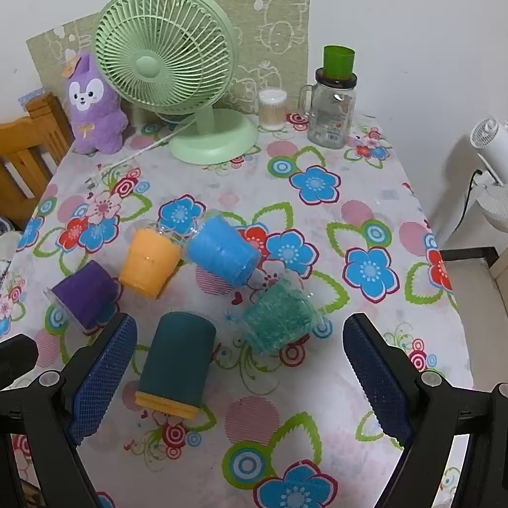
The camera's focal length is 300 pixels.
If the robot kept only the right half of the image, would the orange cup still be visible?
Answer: no
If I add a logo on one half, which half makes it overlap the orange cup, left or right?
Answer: left
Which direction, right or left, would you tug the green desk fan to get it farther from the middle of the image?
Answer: left
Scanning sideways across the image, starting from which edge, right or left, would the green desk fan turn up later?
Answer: right
